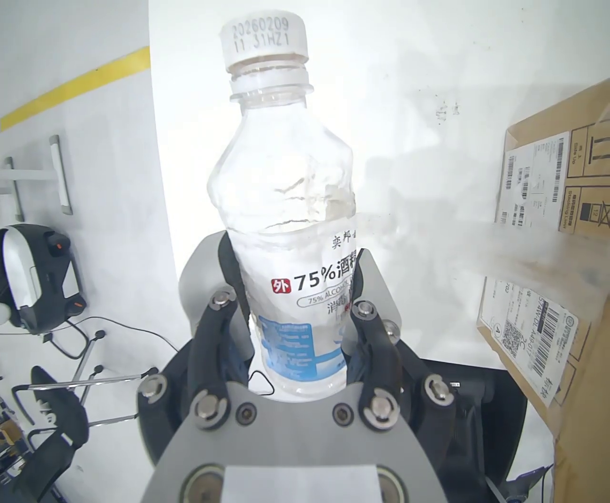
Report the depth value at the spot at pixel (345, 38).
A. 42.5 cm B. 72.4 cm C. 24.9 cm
C
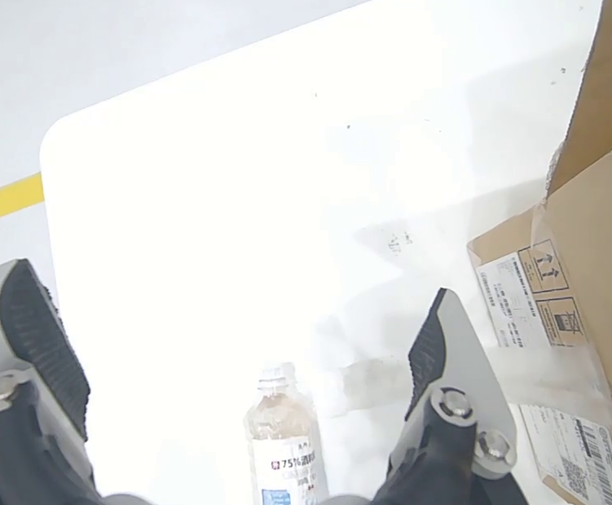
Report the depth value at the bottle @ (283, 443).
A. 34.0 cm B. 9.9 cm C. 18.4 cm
A
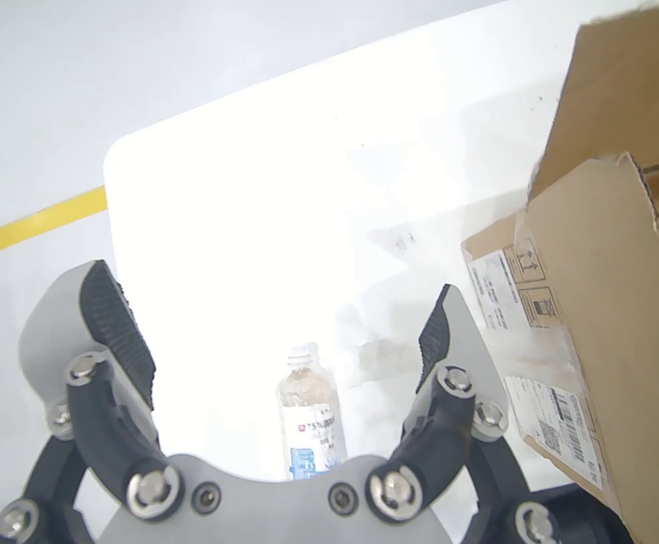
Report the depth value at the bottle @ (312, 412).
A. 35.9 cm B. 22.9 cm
A
